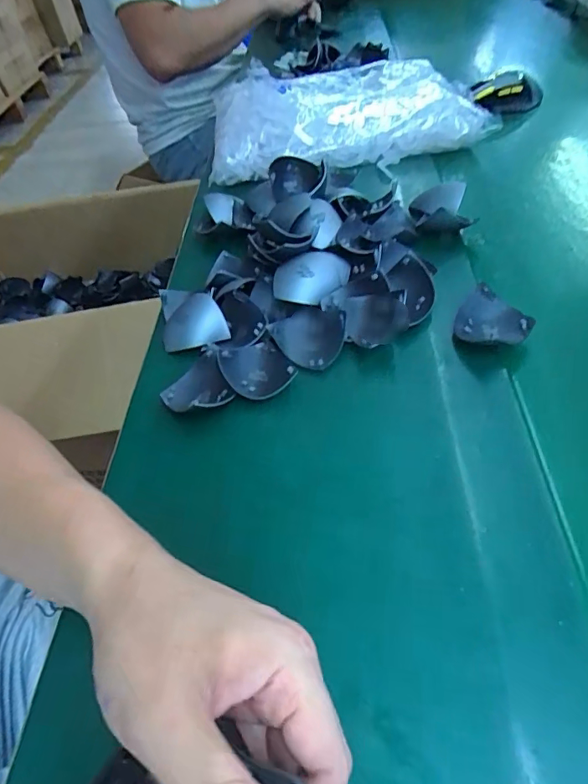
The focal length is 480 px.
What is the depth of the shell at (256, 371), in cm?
38.2
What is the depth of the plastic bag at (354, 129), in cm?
65.4
